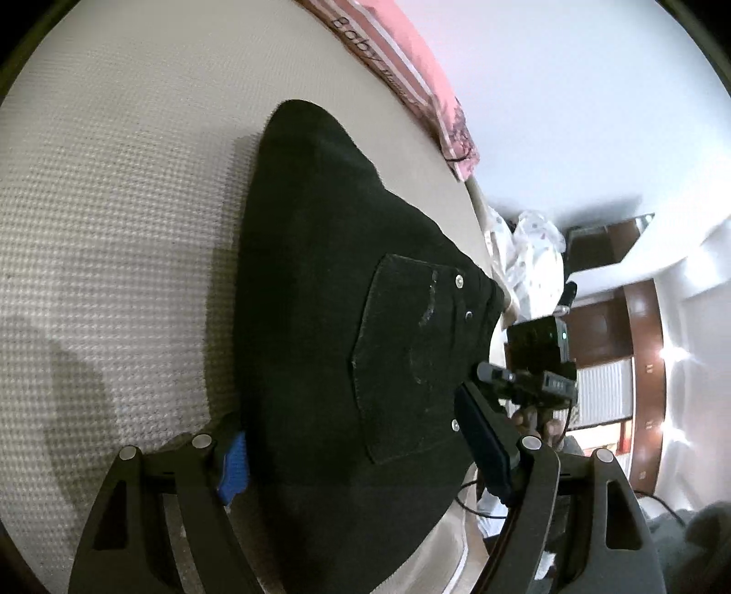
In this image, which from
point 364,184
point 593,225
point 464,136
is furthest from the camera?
point 593,225

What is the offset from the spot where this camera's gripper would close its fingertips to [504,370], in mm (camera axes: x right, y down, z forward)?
(130, 24, 108)

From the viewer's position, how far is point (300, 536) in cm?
8.6

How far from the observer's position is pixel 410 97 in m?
0.36

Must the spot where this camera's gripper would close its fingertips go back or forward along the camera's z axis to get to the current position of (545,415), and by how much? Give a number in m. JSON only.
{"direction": "forward", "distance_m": 0.141}

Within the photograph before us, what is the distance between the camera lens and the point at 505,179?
2.850 ft

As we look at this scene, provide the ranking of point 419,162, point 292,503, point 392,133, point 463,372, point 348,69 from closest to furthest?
point 292,503 < point 463,372 < point 348,69 < point 392,133 < point 419,162

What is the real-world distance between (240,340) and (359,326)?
0.05 meters

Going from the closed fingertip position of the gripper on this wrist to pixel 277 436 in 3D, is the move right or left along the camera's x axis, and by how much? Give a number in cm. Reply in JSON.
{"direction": "left", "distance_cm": 3.2}

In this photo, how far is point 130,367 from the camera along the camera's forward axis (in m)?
0.07

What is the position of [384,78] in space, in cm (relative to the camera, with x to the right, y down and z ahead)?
(2.6, -34.9, 32.2)

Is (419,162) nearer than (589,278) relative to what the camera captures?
Yes

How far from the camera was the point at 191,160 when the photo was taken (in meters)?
0.10

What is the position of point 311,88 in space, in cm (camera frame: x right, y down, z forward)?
(-4.6, -18.3, 17.9)

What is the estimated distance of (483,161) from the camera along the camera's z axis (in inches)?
30.93

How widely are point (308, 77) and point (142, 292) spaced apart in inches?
8.54

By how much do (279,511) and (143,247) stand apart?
114 mm

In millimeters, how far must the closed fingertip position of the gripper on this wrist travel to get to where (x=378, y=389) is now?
8

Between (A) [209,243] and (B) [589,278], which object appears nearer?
(A) [209,243]

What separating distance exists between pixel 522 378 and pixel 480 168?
83.7 centimetres

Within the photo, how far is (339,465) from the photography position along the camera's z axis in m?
0.11

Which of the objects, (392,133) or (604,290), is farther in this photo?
(604,290)

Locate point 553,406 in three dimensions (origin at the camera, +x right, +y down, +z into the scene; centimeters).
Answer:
(21.4, 11.4, 25.8)

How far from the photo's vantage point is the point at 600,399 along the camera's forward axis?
7.968 feet

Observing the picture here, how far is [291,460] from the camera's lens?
0.09 m

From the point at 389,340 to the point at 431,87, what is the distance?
0.41 meters

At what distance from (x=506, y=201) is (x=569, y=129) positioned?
18.39 inches
